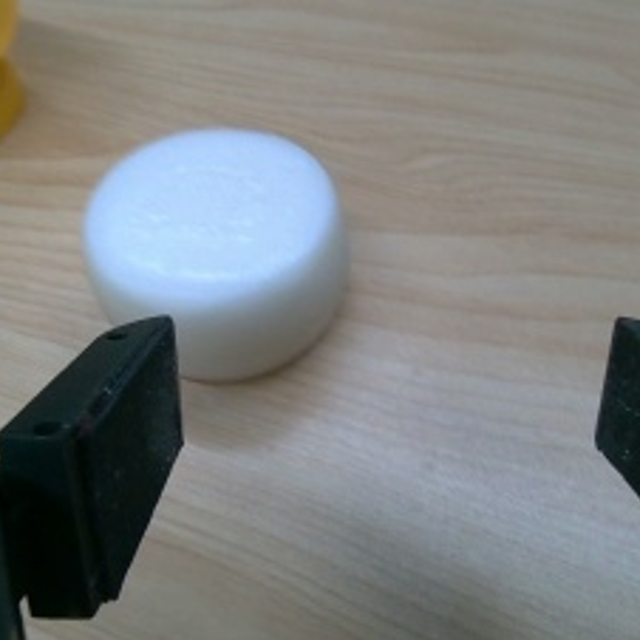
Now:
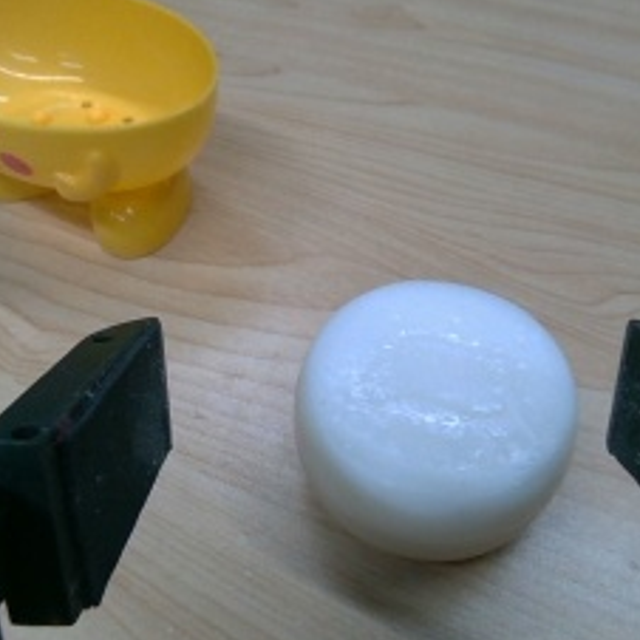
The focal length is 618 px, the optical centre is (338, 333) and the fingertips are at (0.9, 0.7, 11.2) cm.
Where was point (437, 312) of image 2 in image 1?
[214, 152]
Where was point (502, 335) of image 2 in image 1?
[271, 164]
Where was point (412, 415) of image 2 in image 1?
[182, 235]
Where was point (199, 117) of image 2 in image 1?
out of view
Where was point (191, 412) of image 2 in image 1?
[12, 284]
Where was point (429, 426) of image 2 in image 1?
[194, 241]
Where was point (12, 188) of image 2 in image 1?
out of view
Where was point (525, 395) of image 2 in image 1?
[285, 207]
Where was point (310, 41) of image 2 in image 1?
out of view
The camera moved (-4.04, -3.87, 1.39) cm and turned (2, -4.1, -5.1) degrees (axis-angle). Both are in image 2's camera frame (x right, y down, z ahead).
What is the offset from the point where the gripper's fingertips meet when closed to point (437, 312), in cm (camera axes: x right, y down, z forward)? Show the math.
Match in image 1: (214, 152)
Lens distortion: small
Without the rotation = (214, 152) rotated by (-2, 4.1, 5.1) degrees = (276, 169)
Shift in x = 276 - 437 = -161 px
Pixels from centre = 276 - 338 = -62 px
Depth = (focal length · move right - pixels from centre · move ahead) / shift = (618 · (-4.04) - (-62) · 1.39) / (-161) = (-2496.72 - (-86.18)) / (-161) = -2410.54 / (-161) = 15.0 cm
Right of the camera = (x - centre x) · depth / focal length = (437 - 338) · 15.0 / 618 = 2.4 cm
Down from the camera = (y - centre y) · depth / focal length = (312 - 333) · 15.0 / 618 = -0.5 cm
Offset = (right, down, depth) - fingertips = (2.4, -0.5, 15.0) - (0.9, 0.7, 11.2) = (1.5, -1.2, 3.8) cm
Between the fingers? no
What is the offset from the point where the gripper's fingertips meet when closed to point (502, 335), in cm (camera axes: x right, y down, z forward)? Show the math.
Match in image 1: (271, 164)
Lens distortion: small
Without the rotation = (271, 164) rotated by (-2, 4.1, 5.1) degrees = (330, 184)
Shift in x = 330 - 502 = -172 px
Pixels from centre = 330 - 338 = -8 px
Depth = (focal length · move right - pixels from centre · move ahead) / shift = (618 · (-4.04) - (-8) · 1.39) / (-172) = (-2496.72 - (-11.12)) / (-172) = -2485.6 / (-172) = 14.5 cm
Right of the camera = (x - centre x) · depth / focal length = (502 - 338) · 14.5 / 618 = 3.8 cm
Down from the camera = (y - centre y) · depth / focal length = (335 - 333) · 14.5 / 618 = 0.0 cm
Offset = (right, down, depth) - fingertips = (3.8, 0.0, 14.5) - (0.9, 0.7, 11.2) = (2.9, -0.7, 3.3) cm
Between the fingers? no
